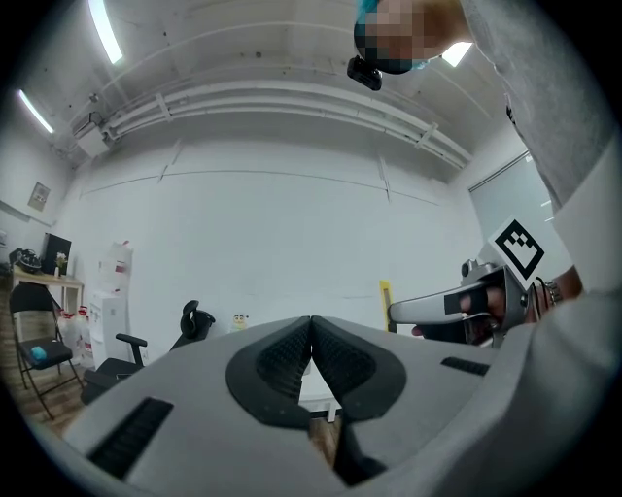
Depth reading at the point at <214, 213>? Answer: 112 cm
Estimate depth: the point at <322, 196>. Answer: 131 cm
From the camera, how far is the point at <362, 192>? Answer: 140 cm
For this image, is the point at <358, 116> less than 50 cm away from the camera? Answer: nope
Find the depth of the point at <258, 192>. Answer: 123 cm
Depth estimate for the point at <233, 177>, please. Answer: 124 cm
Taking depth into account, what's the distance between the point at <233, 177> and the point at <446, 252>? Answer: 251 cm
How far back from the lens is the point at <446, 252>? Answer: 140 cm
